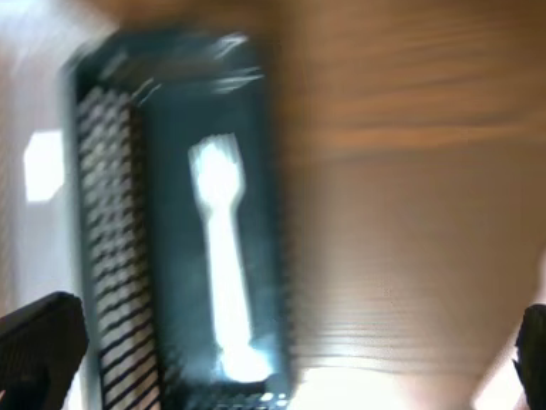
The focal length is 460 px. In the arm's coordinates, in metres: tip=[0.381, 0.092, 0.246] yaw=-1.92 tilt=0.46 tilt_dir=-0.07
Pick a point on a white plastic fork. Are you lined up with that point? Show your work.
White plastic fork: pixel (218, 172)
Spot straight below the gripper: (344, 216)
Gap right in the picture ~ -0.098 m
Gap up in the picture ~ 0.031 m
Picture right, in the arm's axes = (cos(yaw), sin(yaw)) = (cos(-1.92), sin(-1.92)) = (-0.342, -0.940)
Picture up, in the arm's axes = (-sin(yaw), cos(yaw)) = (0.940, -0.342)
Move = gap right * picture right + gap up * picture up = -0.098 * (-0.342, -0.940) + 0.031 * (0.940, -0.342) = (0.063, 0.082) m
Target = tip + move = (0.381, 0.092) + (0.063, 0.082) = (0.444, 0.174) m
Distance to move = sqrt(0.063**2 + 0.082**2) = 0.103 m
Lined up (within 0.02 m)? 0.103 >= 0.02, so no
